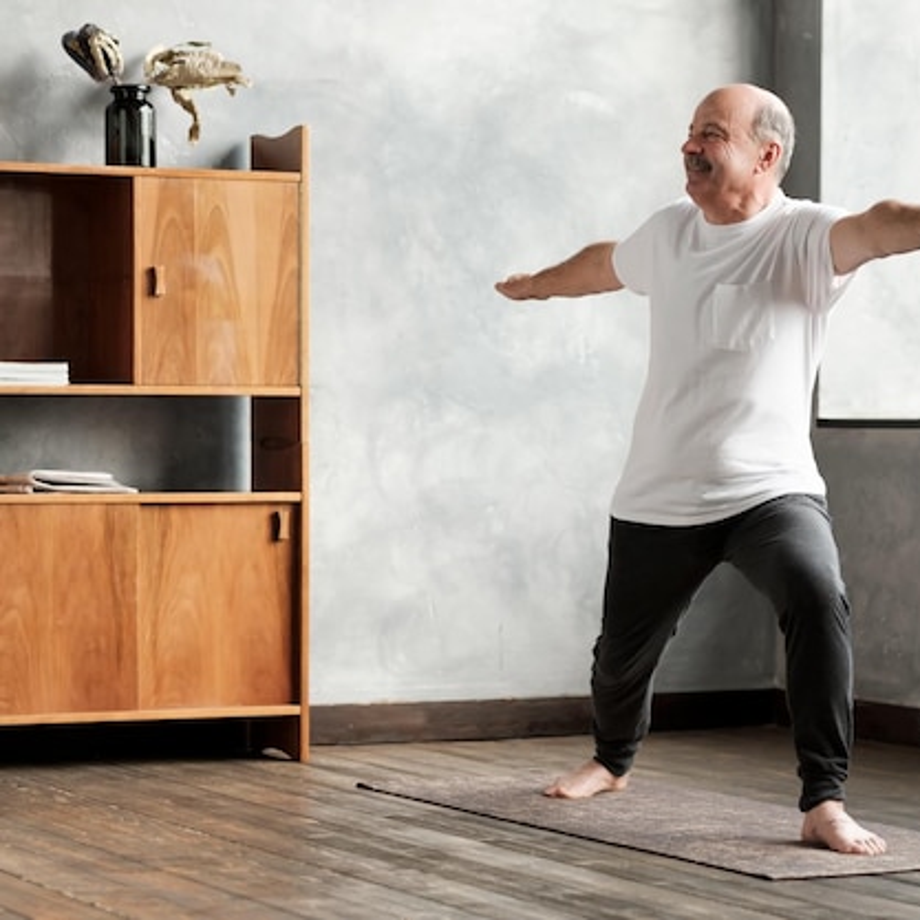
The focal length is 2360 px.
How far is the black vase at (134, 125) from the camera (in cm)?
571.5
